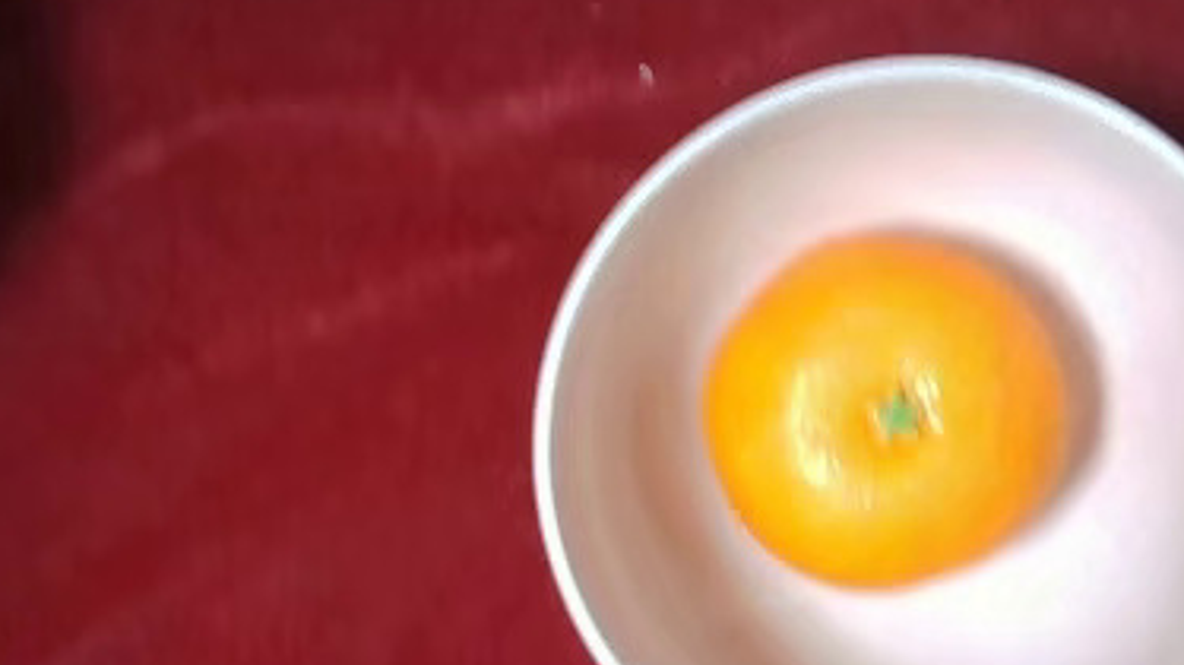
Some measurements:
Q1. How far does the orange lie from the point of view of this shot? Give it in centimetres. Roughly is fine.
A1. approximately 38cm

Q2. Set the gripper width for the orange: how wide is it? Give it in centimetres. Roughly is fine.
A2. approximately 7cm

